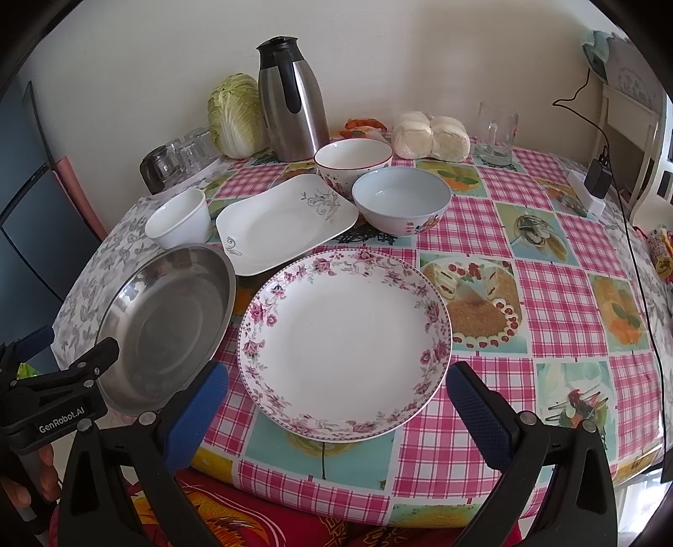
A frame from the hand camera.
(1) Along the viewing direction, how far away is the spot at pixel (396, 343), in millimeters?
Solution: 216 mm
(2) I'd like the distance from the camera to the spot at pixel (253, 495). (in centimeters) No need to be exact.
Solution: 16 cm
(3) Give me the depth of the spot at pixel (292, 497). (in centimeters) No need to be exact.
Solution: 15 cm
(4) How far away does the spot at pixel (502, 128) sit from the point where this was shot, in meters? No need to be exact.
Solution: 0.33 m
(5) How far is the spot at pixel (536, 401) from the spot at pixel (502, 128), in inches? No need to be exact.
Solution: 18 in
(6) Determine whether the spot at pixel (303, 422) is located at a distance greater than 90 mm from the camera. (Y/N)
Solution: Y
